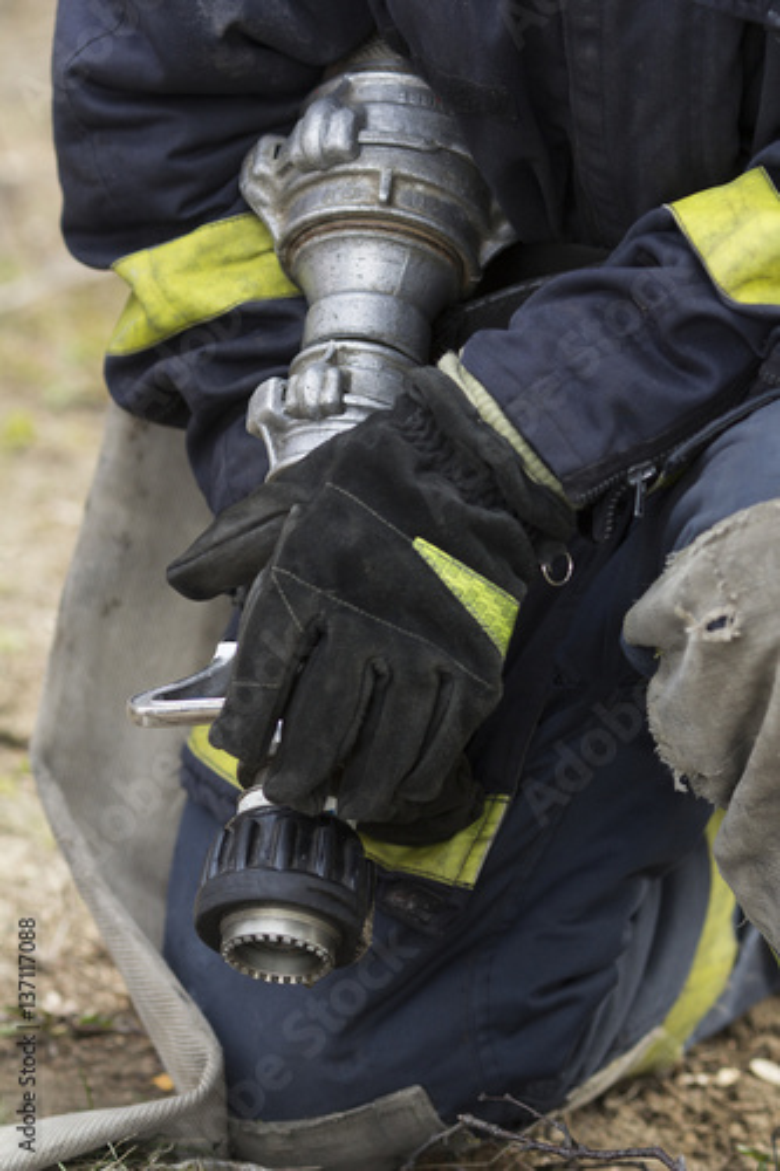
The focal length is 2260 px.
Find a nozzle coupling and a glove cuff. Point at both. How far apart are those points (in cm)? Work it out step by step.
Nozzle coupling: at (286, 893), depth ≈ 96.1 cm
Glove cuff: at (495, 450), depth ≈ 97.5 cm
Offset across the image ≈ 20.9 cm
Depth offset = 97.5 - 96.1 = 1.4 cm
Total distance = sqrt(offset across the image^2 + depth offset^2) = sqrt(20.9^2 + 1.4^2) = 20.9 cm
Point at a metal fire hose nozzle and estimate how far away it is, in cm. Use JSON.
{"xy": [354, 359], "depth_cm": 108.5}
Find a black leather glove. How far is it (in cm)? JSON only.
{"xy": [375, 610], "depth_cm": 94.7}
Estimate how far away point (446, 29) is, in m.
1.066
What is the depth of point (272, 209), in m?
1.165
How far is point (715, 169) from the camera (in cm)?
105.1
